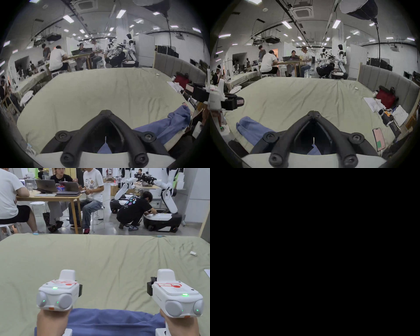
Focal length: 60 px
is the point at (118, 32) further away than 1.8 m from cam Yep.
How far from the camera would you say the point at (71, 77) is, in m? Round it. About 0.8 m.
how far away is the point at (94, 56) from the camera in this shot
I need it in m. Round it. About 2.1 m.
Distance of the point at (85, 75) from camera < 0.36 m? Nope.
I want to know how far the point at (84, 53) is from the camera. I need it in m. Round it. About 1.5 m.
how about the point at (130, 54), is it farther than 3 m from the camera Nope.
So how far away from us is the point at (57, 73) in this picture, in m? Round it. About 1.3 m.
